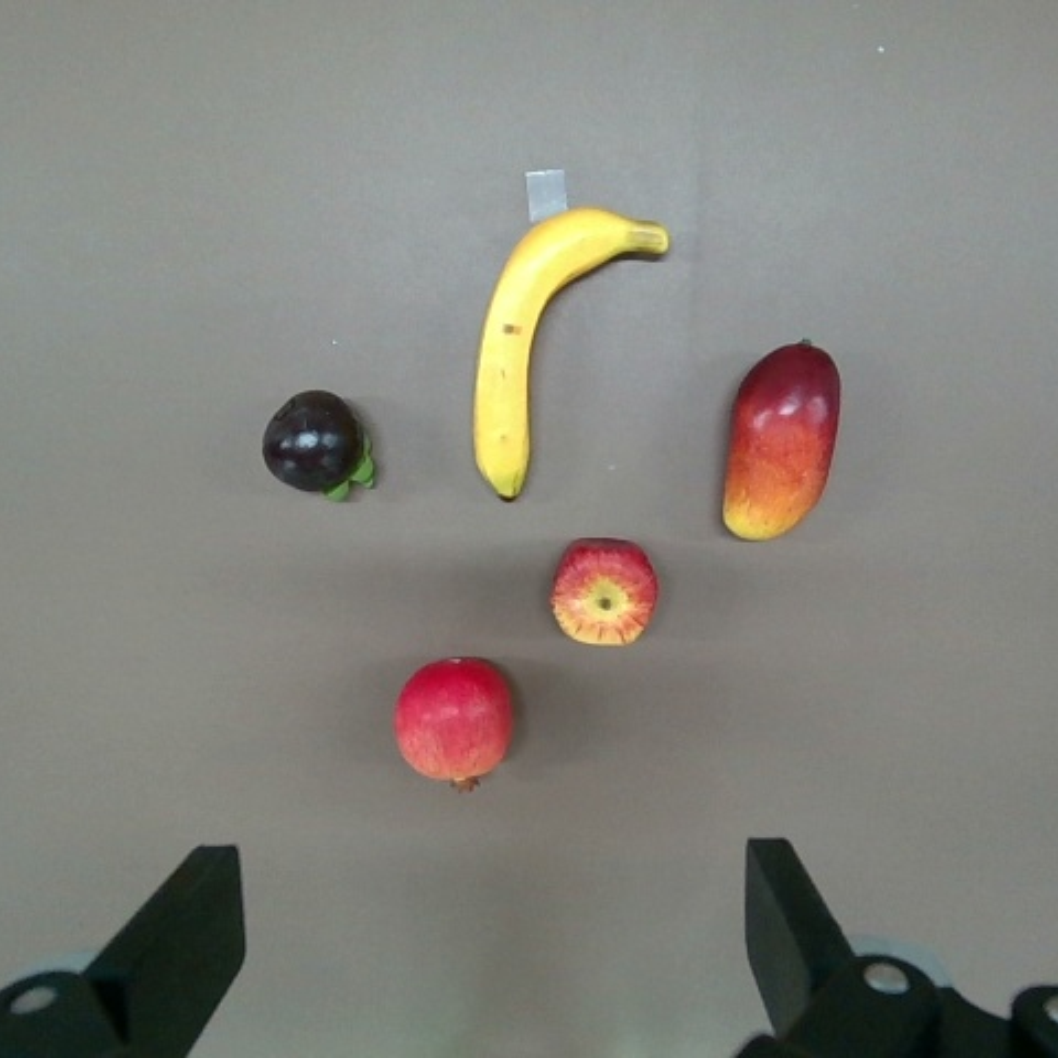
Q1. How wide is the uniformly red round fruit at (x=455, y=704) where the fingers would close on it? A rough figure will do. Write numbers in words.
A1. three inches

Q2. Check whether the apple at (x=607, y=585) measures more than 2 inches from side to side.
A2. yes

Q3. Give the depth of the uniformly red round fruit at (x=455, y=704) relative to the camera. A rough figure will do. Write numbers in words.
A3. twenty-one inches

